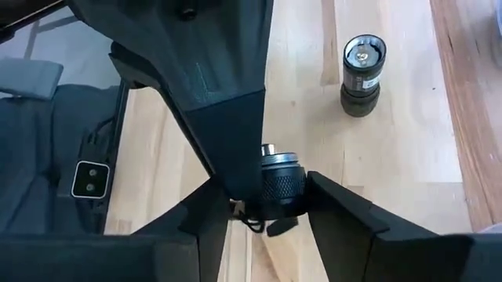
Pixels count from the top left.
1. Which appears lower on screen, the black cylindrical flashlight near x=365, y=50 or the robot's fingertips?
the robot's fingertips
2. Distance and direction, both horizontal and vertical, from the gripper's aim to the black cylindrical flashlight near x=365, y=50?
right: 7.2 centimeters; up: 5.3 centimeters
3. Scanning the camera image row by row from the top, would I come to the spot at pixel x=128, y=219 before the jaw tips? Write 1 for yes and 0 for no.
0
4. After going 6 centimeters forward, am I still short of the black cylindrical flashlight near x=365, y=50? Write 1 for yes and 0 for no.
1
